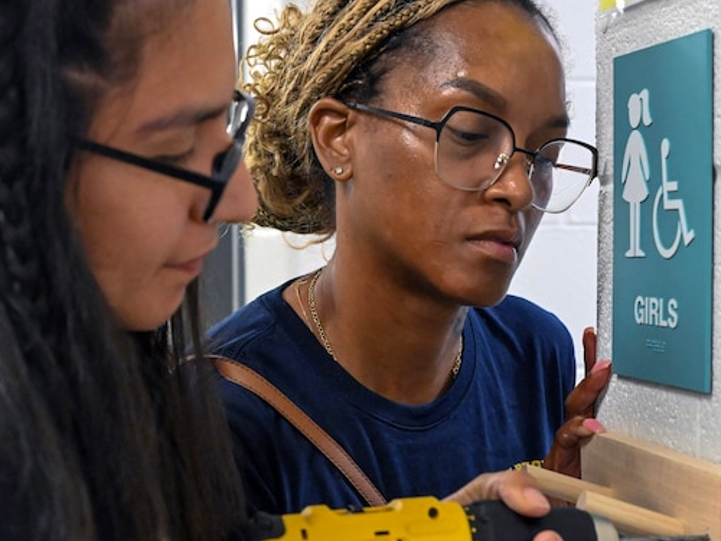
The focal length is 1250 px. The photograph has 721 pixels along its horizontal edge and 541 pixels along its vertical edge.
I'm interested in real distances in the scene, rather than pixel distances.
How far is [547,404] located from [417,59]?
507 millimetres

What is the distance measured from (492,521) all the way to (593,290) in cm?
139

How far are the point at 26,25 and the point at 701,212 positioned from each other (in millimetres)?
555

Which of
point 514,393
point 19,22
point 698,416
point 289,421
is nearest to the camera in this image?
point 19,22

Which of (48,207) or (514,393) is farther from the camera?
(514,393)

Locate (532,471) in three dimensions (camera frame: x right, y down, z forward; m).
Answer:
(0.17, 0.20, 1.26)

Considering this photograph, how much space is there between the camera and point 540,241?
2.38 metres

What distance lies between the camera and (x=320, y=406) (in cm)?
146

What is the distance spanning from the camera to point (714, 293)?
1036 mm

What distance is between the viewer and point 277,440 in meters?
1.41

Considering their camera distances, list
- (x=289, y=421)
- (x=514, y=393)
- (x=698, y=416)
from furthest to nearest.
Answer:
(x=514, y=393)
(x=289, y=421)
(x=698, y=416)

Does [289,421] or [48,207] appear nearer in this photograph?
[48,207]

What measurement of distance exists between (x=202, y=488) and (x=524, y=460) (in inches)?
23.5

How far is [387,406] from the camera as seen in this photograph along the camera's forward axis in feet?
4.92

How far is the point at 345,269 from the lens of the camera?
1.54 metres

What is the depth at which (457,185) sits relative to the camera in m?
1.43

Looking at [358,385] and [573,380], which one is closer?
[358,385]

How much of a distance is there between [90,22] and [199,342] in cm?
38

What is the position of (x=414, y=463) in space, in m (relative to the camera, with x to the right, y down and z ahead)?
(0.07, 0.23, 1.49)

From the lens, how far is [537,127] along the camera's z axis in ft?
4.76

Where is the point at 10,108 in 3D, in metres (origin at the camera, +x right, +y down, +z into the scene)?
(-0.23, -0.11, 0.84)

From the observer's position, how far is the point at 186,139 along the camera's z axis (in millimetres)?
925

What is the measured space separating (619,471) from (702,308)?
0.22 meters
